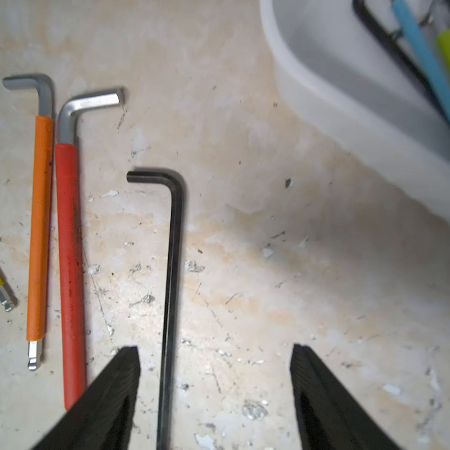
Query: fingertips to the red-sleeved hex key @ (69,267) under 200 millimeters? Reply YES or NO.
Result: YES
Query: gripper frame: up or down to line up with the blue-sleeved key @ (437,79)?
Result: up
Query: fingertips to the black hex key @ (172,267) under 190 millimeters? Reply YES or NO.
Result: YES
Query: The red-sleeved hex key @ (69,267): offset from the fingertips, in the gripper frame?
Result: 95 millimeters to the left, 26 millimeters down, 87 millimeters forward
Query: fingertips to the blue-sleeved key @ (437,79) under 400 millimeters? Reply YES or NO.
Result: YES
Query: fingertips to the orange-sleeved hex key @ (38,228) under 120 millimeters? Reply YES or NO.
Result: NO
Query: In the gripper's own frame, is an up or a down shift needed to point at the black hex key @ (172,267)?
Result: down
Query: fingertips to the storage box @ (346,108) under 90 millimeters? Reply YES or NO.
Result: NO
